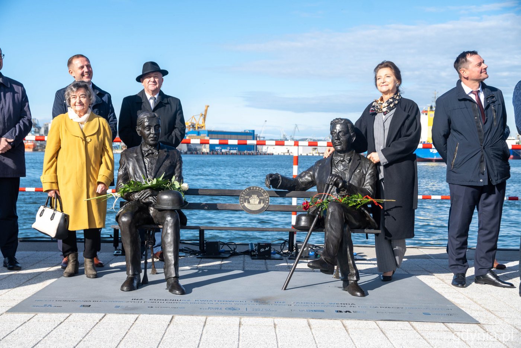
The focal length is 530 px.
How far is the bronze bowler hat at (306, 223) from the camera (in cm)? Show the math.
Edge pixels: (292, 226), (322, 226)
True size: about 26.4 cm
Apparent size = 322 - 292 = 30 px
Depth = focal length * true size / apparent size = 530 * 26.4 / 30 = 466.4 cm
